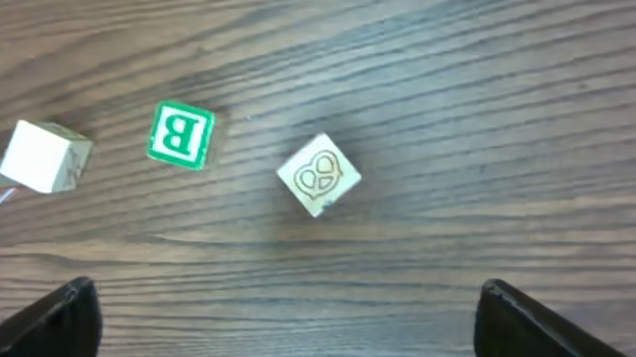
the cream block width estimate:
1.2 inches
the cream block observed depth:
9.0 inches
